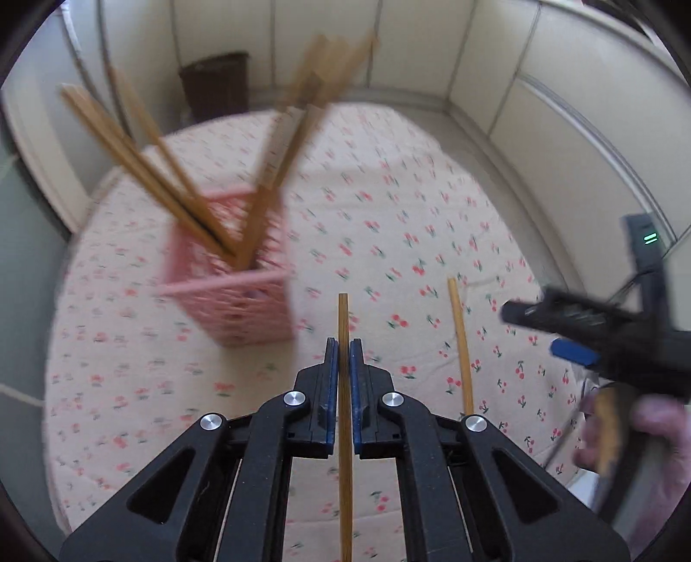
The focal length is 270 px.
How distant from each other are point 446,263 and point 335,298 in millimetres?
116

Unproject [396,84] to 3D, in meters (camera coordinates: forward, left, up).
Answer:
(0.930, -0.224, 0.874)

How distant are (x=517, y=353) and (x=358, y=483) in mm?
180

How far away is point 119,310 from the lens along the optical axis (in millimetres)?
190

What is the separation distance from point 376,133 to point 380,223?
0.593 ft

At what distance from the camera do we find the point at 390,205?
280 millimetres

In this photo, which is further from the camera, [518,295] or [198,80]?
[198,80]

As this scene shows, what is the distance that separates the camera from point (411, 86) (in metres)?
0.935

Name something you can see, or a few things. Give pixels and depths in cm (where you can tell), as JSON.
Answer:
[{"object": "pink basket", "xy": [242, 294]}, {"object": "bench", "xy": [388, 207], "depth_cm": 27.7}]

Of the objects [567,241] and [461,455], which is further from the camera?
[567,241]

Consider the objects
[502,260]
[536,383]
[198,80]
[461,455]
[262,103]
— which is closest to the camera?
[461,455]

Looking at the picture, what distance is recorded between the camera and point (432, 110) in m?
1.046

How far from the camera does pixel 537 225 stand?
2.269 feet

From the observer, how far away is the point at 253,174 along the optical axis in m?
0.280

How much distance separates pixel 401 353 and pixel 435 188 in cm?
21.3

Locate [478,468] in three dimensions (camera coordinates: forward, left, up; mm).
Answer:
(48, -33, -46)

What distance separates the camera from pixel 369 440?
0.214 feet

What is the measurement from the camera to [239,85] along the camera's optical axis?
65.9 centimetres
